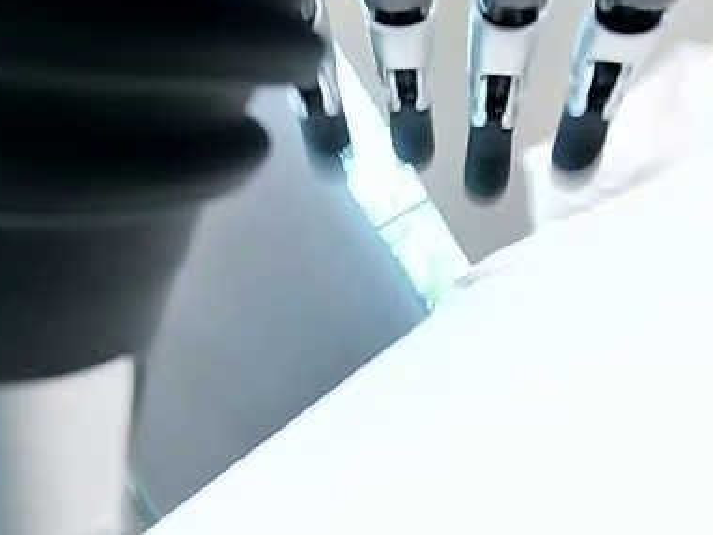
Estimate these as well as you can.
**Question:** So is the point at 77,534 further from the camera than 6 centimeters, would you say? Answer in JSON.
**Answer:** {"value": true}

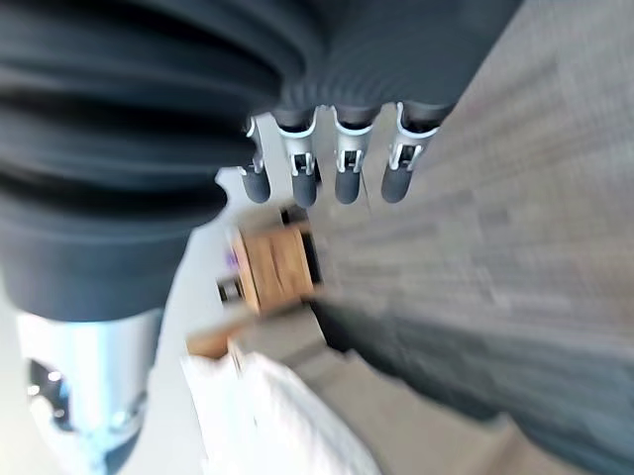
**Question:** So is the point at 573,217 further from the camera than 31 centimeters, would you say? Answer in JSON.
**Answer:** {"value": true}

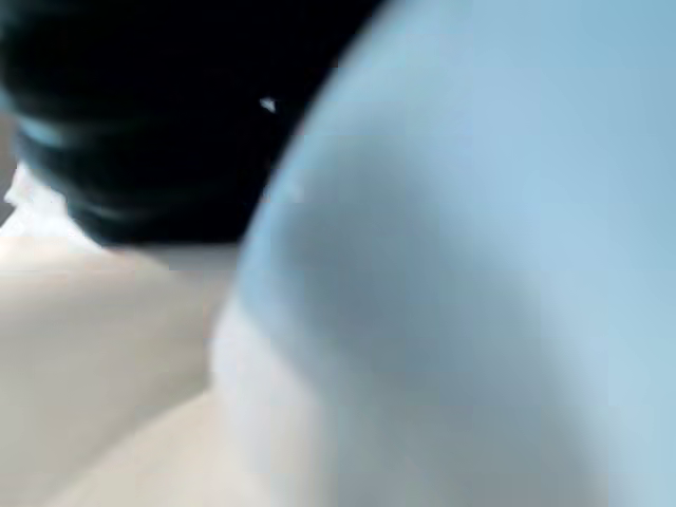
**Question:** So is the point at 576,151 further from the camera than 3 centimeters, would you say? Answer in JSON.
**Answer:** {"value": true}

